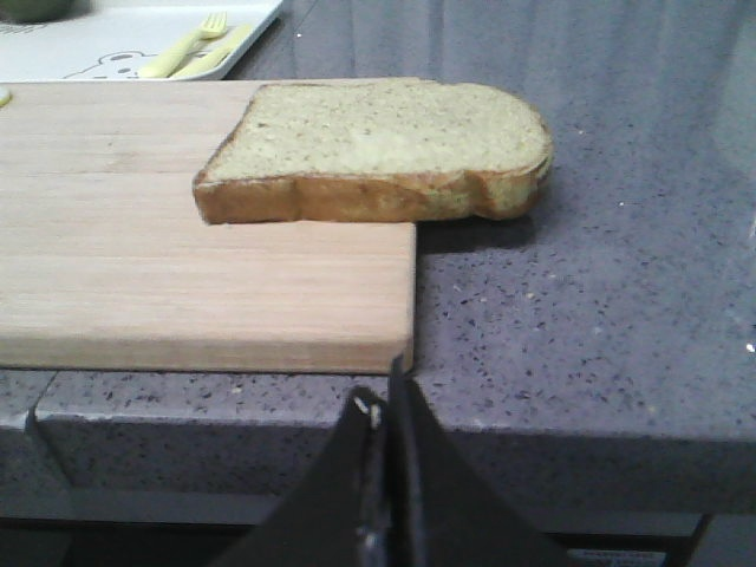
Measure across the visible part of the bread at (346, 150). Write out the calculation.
Physical size ≈ 14.1 cm
Opposite edges: (215, 151), (551, 149)
Size in the image = √((551 - 215)² + (151 - 149)²) = 336 px
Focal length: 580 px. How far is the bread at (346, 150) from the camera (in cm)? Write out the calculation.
Depth = focal length · physical size / size in the image = 580 · 14.1 / 336 = 24.3 cm
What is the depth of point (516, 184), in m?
0.225
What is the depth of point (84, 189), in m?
0.263
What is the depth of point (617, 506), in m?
0.180
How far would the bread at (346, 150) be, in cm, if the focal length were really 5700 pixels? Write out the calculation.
Depth = focal length · physical size / size in the image = 5700 · 14.1 / 336 = 239.2 cm
